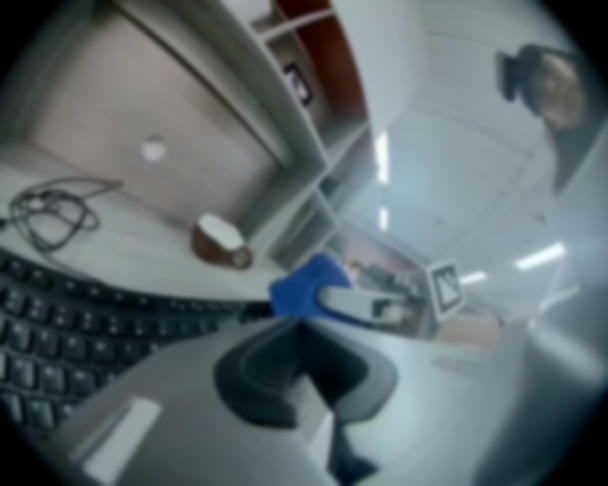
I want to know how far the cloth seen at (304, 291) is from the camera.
~17.6 cm
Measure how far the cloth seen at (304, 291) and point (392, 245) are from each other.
~526.5 cm
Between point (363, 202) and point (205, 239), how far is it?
~477.7 cm
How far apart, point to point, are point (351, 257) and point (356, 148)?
~494.2 cm
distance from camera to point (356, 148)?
~51.1 cm
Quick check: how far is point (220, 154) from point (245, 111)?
~11.5 cm
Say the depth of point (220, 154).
~29.5 cm
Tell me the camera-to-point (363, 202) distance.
~439.3 cm
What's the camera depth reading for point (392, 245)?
~457.0 cm
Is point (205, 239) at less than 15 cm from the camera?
no
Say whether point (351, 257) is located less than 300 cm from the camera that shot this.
no
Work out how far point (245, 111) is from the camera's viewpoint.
~25.4 cm
